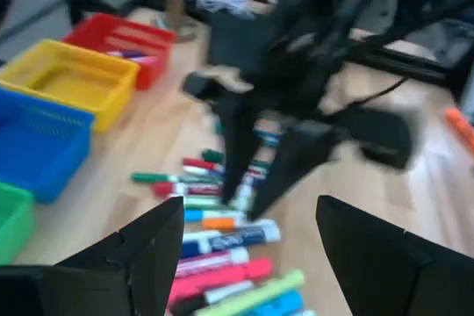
What's the sideways correction so the jaws line up with the white cap @ column 217, row 294?
(A) 0.8 inches to the left
(B) 0.8 inches to the right
(A)

How far must the fingertips go to be at the pink marker @ column 209, row 262?
(A) 8.1 inches
(B) 1.9 inches
(C) 3.9 inches
(D) 0.9 inches
(A)

If I want the jaws centered on the white cap @ column 217, row 294 vertically in the wrist view, how far up or down do I go?
(A) 6.5 inches up
(B) 6.5 inches down
(B)

Looking down the gripper's axis, how far ahead of the tips is the white cap @ column 217, row 294?
(A) 4.8 inches
(B) 0.9 inches
(C) 2.7 inches
(D) 1.6 inches
(A)

